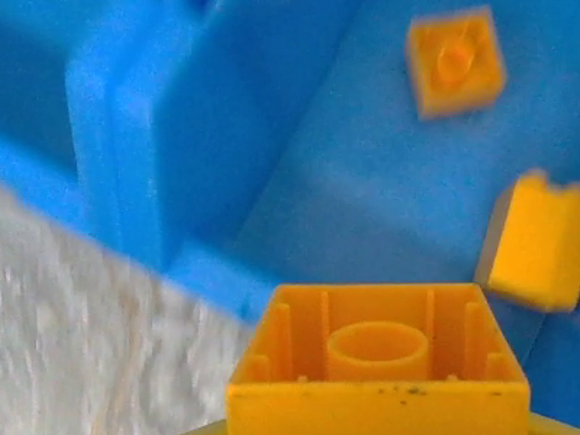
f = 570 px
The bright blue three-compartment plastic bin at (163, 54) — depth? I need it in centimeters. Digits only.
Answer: 12.3
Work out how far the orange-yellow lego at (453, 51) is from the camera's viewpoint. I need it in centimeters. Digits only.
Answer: 22.5
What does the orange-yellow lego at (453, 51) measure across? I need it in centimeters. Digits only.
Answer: 3.6
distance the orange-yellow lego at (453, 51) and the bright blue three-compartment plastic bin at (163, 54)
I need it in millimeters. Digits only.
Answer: 132
